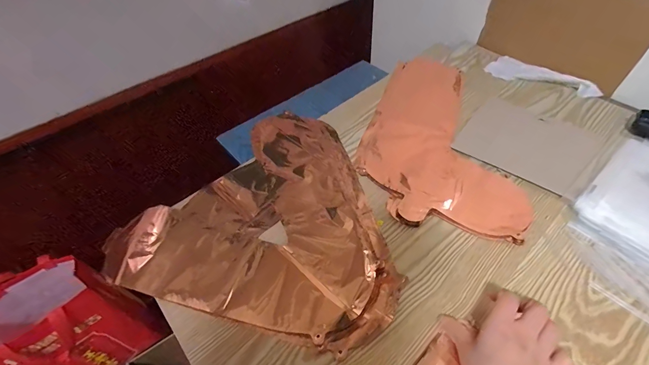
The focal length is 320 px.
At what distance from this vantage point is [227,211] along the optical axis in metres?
0.475

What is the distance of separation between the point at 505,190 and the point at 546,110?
0.241m

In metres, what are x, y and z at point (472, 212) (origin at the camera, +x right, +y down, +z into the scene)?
(0.210, 0.043, 0.452)

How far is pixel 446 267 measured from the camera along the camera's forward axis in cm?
40.7

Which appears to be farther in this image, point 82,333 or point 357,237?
point 82,333

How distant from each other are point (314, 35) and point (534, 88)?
61.5 centimetres

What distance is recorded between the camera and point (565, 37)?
634 mm

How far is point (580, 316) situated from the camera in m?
0.361

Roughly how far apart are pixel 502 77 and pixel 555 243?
0.400m

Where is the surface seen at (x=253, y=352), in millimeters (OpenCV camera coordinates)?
(-78, 188, 353)

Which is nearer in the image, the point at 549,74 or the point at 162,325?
the point at 549,74

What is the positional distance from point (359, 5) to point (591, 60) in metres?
0.633

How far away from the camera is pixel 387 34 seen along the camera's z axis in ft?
3.538

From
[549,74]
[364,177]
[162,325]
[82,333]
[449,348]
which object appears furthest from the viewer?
[162,325]

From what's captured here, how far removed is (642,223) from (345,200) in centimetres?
39.4

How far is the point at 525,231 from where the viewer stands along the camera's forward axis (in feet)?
1.411

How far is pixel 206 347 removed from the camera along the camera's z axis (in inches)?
14.05

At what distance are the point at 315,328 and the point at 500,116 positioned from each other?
0.504 m

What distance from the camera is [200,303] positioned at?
38.6 cm

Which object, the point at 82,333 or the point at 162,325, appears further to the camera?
the point at 162,325

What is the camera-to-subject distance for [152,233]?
0.446m

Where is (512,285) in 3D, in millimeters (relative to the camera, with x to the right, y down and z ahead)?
(229, 125, 388)

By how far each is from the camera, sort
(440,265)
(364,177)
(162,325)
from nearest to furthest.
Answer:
(440,265), (364,177), (162,325)
